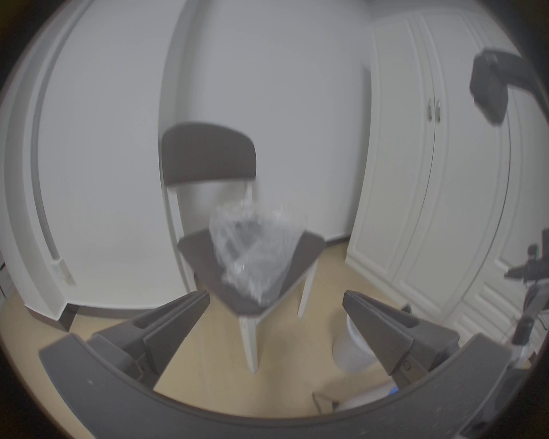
Query: Please compare the point at x=337, y=177 and the point at x=181, y=168 and say which is nearer to the camera. Reply in plain English.
Result: The point at x=181, y=168 is closer to the camera.
Query: Distance from the point at x=285, y=324 to the point at x=181, y=168, in centimeters? Reply in plain English.
Result: Close to 76.3 cm.
Query: Is it the point at x=297, y=225 or the point at x=237, y=88 that's farther from the camera? Reply in plain English.
Result: The point at x=237, y=88, by depth.
Query: Of the two, the point at x=250, y=267 and the point at x=396, y=171, which one is farther back? Reply in plain English.
Result: The point at x=396, y=171, I'd say.
Query: Please report the distance between the lens and the point at x=285, y=324. I need it in centimeters. Reply in plain English.
Result: Depth: 60.7 cm.
Query: how far the point at x=297, y=225 from the point at x=237, y=88
I need it in centimeters. Reply in plain English.
Result: About 72.6 cm, straight-line.
